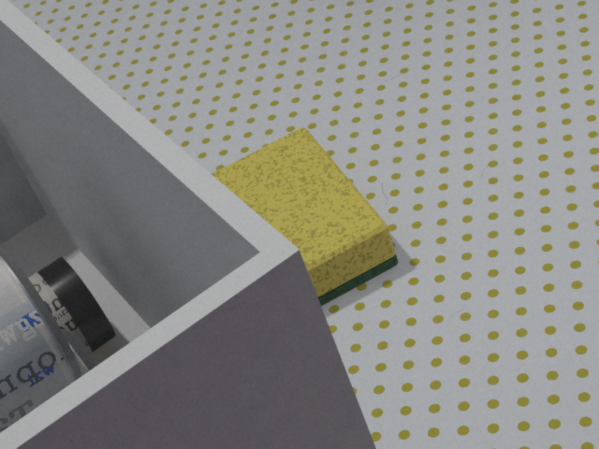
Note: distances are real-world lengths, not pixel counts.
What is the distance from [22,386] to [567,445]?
0.237m

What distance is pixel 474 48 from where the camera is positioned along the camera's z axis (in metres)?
0.774

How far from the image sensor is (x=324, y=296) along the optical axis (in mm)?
650

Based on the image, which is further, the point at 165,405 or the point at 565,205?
the point at 565,205

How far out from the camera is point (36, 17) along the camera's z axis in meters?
0.945

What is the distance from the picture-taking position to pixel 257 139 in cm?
76.7

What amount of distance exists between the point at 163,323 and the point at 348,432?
0.091 m

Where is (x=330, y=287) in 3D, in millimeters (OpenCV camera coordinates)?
(16, 33, 647)

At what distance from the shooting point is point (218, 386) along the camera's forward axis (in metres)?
0.372

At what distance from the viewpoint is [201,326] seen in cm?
35.7

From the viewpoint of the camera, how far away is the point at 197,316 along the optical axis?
1.168 feet

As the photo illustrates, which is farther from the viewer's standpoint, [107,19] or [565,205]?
[107,19]

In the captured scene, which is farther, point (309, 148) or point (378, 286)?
point (309, 148)

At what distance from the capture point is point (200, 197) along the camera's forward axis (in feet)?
1.289

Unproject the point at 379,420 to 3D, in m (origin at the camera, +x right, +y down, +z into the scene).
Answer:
(0.038, 0.092, 0.591)

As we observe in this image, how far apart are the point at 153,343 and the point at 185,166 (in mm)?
75

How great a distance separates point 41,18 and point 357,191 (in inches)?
15.04
